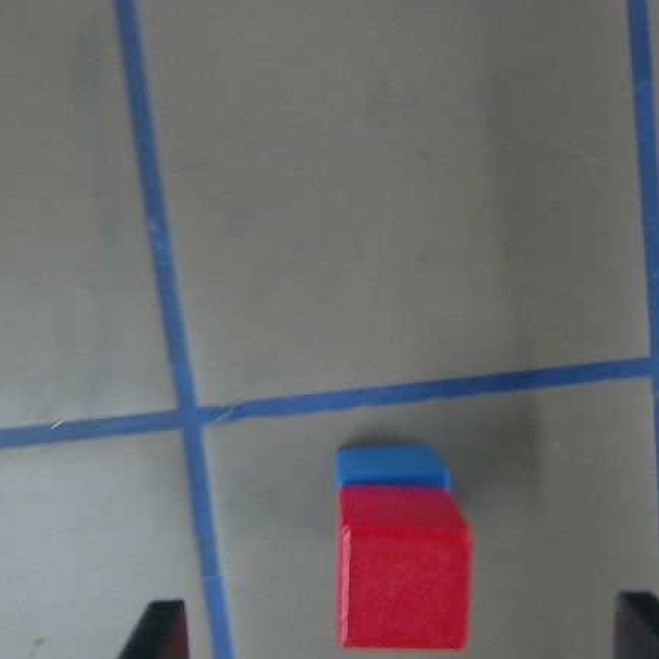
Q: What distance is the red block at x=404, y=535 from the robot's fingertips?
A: ~10.0 cm
